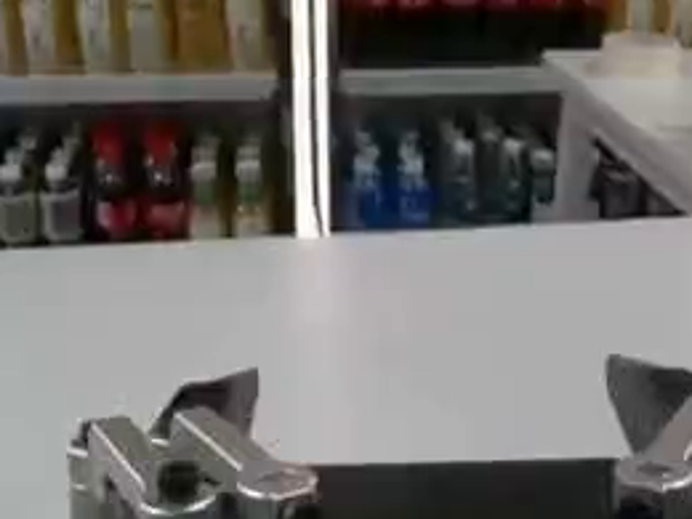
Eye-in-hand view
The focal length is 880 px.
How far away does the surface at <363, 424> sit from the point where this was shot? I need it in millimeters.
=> Approximately 442 millimeters
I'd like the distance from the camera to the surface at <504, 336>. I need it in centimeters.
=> Approximately 51.9 centimeters
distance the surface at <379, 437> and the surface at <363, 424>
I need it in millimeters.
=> Approximately 13 millimeters
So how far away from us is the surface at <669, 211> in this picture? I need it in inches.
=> Approximately 57.9 inches
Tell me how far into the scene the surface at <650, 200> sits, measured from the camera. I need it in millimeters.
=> Approximately 1474 millimeters
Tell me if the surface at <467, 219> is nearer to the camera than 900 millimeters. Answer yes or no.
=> No
